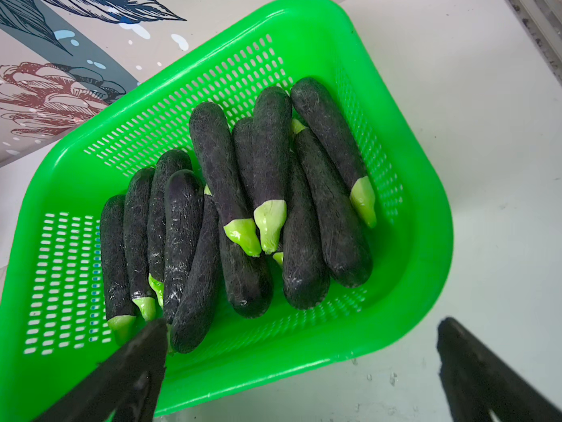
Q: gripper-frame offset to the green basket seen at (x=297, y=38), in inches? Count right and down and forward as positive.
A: (-0.3, -3.3, 8.8)
